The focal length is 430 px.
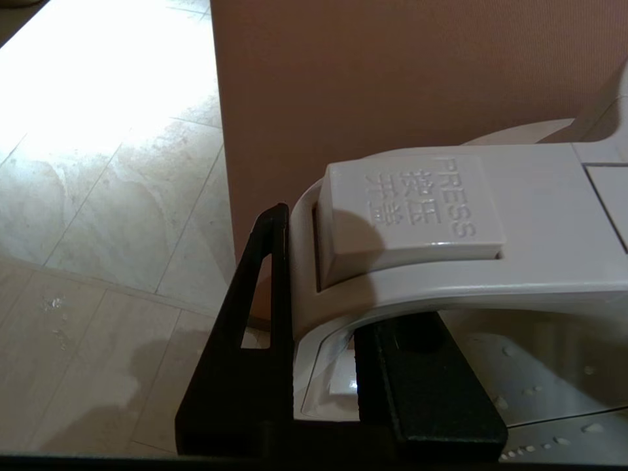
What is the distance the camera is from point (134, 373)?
38.88 inches

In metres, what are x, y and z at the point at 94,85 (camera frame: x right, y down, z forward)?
(-0.771, -0.528, 1.444)

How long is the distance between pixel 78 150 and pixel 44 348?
2.091 ft

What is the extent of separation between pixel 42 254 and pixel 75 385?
0.391 meters

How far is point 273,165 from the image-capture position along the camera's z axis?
1.871 feet

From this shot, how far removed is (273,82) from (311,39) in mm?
70

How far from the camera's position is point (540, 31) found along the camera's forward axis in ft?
1.144

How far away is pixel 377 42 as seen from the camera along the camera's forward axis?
38.6 cm

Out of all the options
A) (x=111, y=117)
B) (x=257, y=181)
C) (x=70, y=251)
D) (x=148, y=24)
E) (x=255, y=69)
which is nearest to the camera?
(x=255, y=69)

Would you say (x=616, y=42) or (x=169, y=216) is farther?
(x=169, y=216)

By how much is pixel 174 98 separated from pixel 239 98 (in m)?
1.095

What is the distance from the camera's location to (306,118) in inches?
19.10

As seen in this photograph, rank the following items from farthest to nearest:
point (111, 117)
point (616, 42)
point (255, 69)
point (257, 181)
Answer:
point (111, 117) → point (257, 181) → point (255, 69) → point (616, 42)

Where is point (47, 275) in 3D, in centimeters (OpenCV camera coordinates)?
(-71.8, 10.6, 109.2)

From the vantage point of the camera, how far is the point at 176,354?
1023 millimetres

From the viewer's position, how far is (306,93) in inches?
17.85

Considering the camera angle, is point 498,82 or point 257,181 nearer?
point 498,82

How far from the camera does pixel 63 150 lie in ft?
4.265

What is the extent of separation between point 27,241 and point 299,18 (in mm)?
1114

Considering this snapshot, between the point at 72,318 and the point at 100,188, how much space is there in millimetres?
411

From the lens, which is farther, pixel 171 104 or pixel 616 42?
pixel 171 104

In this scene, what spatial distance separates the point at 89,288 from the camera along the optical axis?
3.555 feet

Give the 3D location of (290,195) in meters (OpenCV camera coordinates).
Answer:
(-0.035, -0.058, 0.618)
